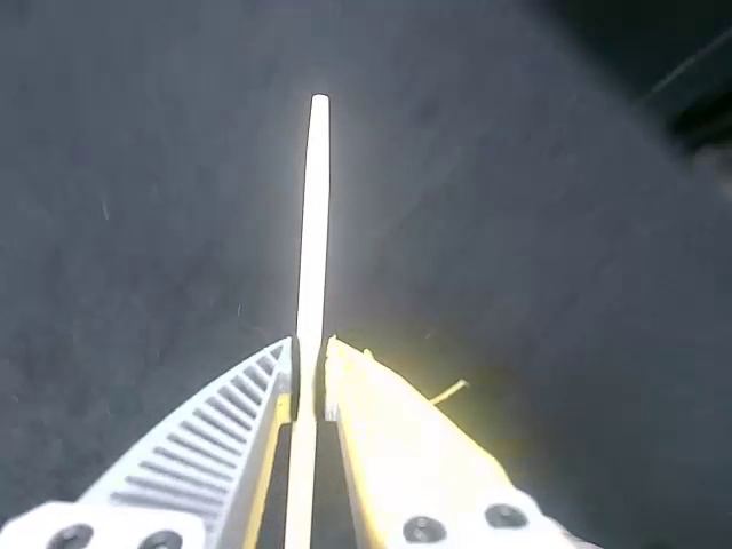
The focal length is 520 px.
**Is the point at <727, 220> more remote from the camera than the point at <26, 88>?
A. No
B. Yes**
B

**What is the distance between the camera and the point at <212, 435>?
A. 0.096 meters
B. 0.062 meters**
A

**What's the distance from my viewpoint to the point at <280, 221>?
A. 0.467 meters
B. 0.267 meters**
B

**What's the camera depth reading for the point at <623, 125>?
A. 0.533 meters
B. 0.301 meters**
B

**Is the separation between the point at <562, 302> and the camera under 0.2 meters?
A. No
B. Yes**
A

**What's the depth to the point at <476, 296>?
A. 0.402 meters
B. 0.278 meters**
B

